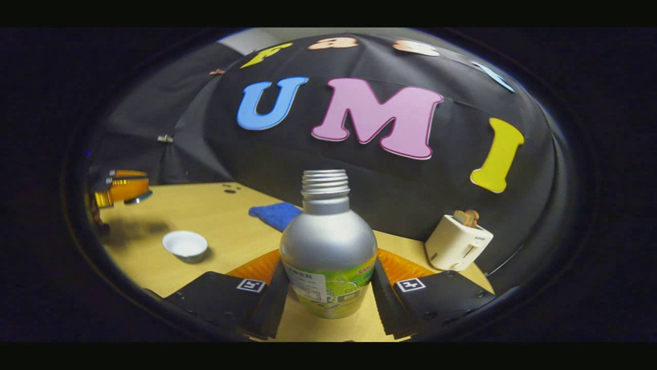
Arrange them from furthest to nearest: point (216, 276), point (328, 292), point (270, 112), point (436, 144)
1. point (270, 112)
2. point (436, 144)
3. point (328, 292)
4. point (216, 276)

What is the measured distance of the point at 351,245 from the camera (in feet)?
0.292

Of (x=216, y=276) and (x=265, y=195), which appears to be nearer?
(x=216, y=276)

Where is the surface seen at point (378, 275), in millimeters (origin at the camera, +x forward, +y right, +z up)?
(92, 35, -62)

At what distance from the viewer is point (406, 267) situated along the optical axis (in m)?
0.094

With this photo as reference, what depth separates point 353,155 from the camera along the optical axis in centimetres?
43.1

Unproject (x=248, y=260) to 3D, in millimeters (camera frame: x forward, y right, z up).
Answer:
(242, -153, -136)

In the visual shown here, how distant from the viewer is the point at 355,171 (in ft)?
1.470

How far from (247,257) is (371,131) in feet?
1.514

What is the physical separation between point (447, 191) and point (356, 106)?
39.8cm

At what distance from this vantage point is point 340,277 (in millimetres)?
85

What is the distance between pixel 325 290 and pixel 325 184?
0.082 meters

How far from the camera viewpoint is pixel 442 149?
13.11 inches

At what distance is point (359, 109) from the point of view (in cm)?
36.8

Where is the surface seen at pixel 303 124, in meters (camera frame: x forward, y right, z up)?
(0.435, -0.082, 0.263)

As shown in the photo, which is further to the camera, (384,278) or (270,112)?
(270,112)

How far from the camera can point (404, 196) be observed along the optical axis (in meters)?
0.425

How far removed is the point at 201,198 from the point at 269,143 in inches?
13.40

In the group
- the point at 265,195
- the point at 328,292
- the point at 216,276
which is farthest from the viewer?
the point at 265,195

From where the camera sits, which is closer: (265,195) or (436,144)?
(436,144)

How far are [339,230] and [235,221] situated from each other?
37.4 centimetres

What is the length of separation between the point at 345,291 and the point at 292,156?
482mm

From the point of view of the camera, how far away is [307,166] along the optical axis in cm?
49.0
